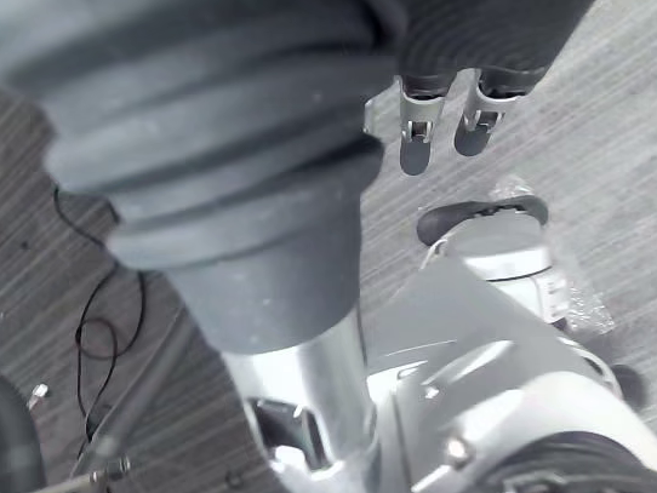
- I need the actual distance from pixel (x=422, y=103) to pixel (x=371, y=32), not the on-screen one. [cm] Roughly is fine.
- The real-world distance between pixel (x=422, y=103) and pixel (x=371, y=32) is approximately 12 cm.
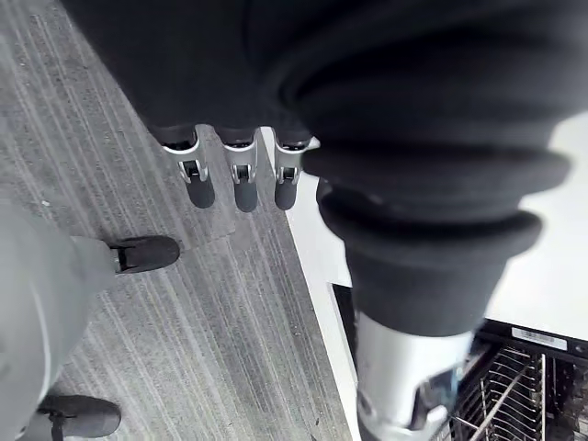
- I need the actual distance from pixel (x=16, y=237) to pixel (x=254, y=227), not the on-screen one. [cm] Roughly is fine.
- The real-world distance between pixel (x=16, y=237) and pixel (x=254, y=227) is approximately 50 cm.
